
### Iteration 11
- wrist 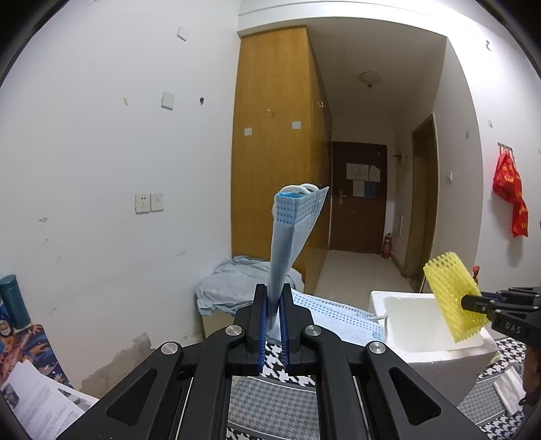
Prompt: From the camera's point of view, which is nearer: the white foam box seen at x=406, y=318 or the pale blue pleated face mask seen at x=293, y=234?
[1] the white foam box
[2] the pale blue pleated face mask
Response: [2]

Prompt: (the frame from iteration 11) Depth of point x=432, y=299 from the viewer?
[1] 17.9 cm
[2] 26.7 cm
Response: [2]

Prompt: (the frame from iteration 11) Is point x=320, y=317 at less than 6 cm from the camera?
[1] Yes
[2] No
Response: [2]


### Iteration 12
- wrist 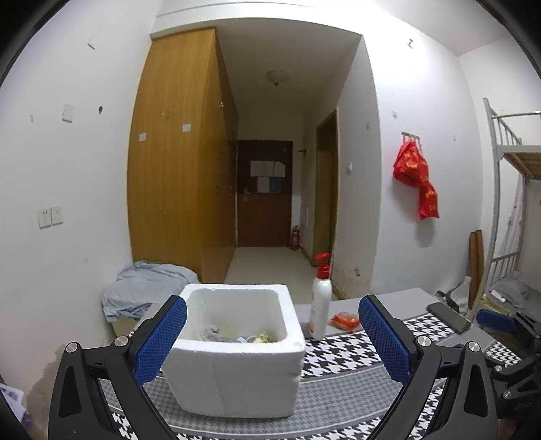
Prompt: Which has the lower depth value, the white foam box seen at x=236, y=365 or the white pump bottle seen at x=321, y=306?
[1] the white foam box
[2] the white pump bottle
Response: [1]

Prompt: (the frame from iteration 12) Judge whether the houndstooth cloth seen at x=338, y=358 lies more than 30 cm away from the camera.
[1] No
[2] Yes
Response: [2]

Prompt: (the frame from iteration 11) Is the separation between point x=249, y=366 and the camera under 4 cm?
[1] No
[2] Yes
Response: [1]

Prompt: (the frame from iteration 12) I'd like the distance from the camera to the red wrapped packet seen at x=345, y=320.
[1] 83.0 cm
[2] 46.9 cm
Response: [2]

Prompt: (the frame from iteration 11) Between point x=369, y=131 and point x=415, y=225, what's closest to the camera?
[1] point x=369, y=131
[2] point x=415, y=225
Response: [2]

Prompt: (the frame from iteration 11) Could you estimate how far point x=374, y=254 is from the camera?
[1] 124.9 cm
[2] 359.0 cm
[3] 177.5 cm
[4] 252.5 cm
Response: [2]

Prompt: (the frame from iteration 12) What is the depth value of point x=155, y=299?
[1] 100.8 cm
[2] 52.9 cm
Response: [1]

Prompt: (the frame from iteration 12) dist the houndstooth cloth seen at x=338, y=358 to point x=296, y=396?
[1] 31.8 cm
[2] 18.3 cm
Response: [2]

